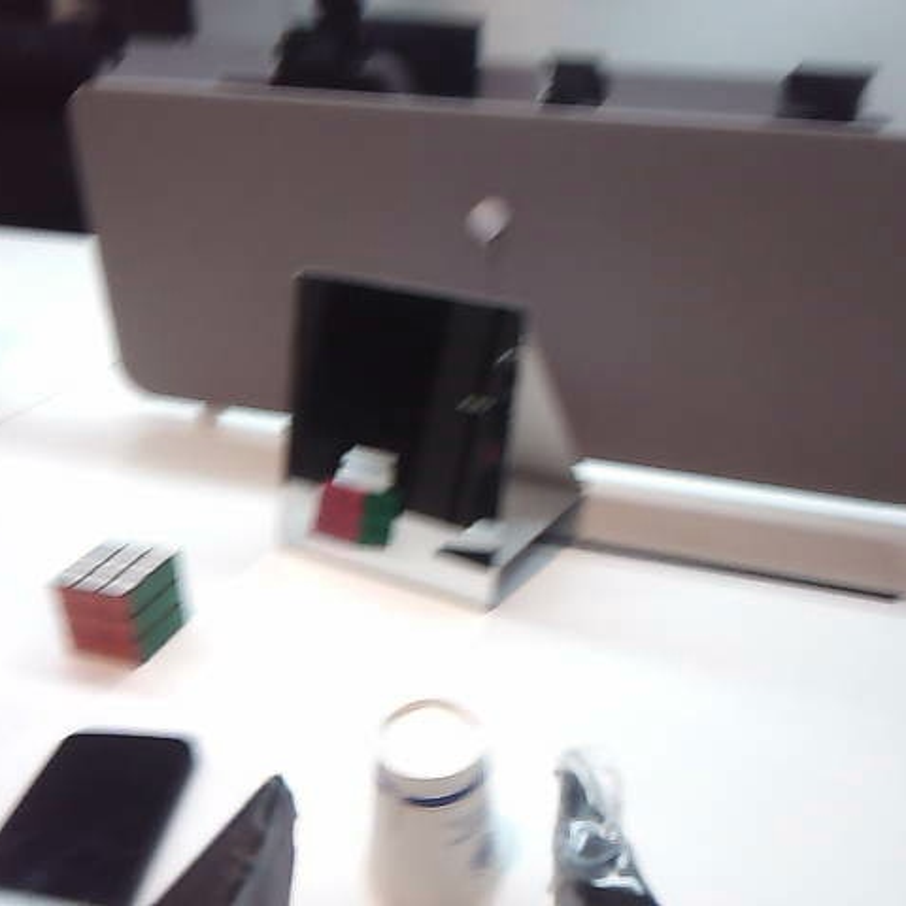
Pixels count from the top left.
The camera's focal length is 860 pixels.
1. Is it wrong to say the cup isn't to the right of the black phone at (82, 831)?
Yes.
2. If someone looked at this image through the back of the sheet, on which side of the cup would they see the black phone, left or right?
Right.
